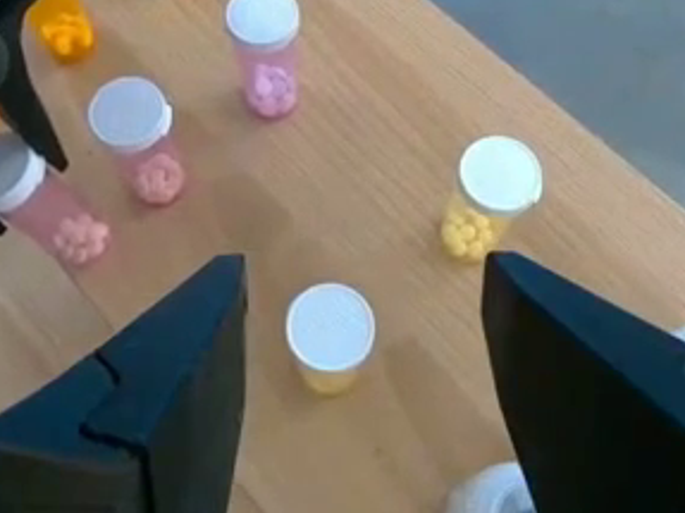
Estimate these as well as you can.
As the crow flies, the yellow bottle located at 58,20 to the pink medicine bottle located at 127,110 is 3.5 inches.
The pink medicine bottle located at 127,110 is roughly 0.9 inches across.
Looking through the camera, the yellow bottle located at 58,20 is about 12.9 inches away.
